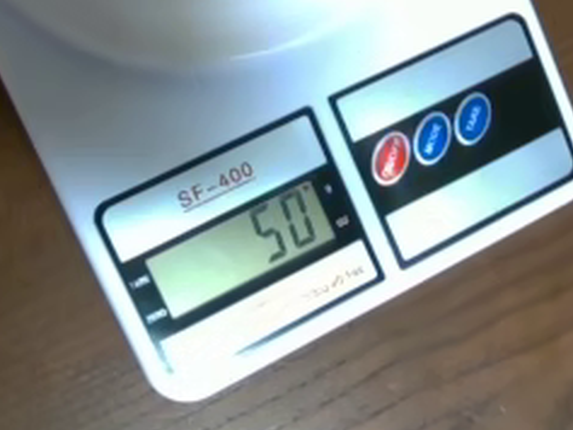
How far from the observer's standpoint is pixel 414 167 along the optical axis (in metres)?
0.235

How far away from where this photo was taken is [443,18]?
0.768 feet

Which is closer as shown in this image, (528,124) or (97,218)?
(97,218)

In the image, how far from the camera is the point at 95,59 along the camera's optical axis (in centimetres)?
21.2

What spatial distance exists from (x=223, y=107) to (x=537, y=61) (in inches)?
3.93

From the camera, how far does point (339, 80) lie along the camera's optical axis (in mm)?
227

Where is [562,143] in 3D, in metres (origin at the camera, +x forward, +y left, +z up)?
(0.246, -0.086, 0.023)

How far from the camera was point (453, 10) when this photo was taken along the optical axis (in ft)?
0.771

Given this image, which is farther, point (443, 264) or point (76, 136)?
point (443, 264)

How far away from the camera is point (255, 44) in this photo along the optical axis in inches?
8.17

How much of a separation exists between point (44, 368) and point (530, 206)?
154 mm

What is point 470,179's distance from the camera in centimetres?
23.9

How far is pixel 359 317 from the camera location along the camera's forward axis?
249 millimetres

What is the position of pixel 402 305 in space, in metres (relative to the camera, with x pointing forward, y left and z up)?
(0.252, -0.037, -0.028)

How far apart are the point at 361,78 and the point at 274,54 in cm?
2.7

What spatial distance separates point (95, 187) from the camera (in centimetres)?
21.2

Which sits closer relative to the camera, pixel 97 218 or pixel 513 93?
pixel 97 218

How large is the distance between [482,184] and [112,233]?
111mm

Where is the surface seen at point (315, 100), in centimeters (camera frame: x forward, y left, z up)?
(22.5, -0.8, 3.3)

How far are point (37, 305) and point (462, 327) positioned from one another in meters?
0.132
